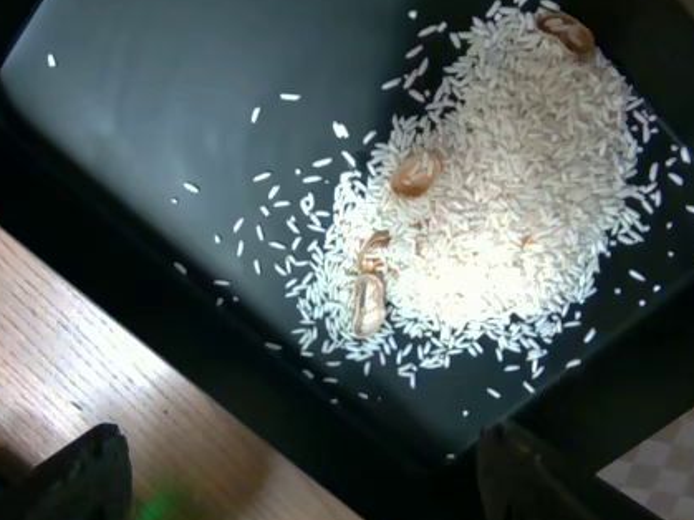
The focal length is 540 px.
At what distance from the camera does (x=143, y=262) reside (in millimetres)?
210

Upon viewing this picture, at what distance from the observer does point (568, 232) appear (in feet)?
0.679

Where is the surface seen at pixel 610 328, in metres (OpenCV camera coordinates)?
(0.104, 0.027, 0.223)

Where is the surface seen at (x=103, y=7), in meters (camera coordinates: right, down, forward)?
(-0.087, -0.090, 0.184)

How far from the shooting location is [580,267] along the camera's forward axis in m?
0.213

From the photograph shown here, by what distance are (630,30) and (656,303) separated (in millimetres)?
106

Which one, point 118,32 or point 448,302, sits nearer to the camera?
point 118,32

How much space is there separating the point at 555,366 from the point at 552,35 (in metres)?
0.128

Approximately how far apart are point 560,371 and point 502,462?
0.162 m

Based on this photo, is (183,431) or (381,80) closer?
(381,80)

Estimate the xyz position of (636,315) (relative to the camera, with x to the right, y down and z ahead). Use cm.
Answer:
(11.3, 2.2, 22.1)

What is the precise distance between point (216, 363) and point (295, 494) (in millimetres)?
96

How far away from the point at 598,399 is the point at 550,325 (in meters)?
0.033

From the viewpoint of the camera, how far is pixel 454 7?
0.604 feet

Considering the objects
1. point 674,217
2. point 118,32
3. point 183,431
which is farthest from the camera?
point 183,431

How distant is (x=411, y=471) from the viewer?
0.246m

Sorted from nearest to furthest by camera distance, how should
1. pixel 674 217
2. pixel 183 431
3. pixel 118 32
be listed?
1. pixel 118 32
2. pixel 674 217
3. pixel 183 431

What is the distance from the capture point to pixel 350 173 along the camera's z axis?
0.202 meters

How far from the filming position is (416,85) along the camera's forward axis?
19.2 centimetres

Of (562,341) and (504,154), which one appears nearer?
(504,154)

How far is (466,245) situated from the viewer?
207 mm

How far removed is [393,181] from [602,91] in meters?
0.076

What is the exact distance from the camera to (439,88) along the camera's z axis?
0.629ft
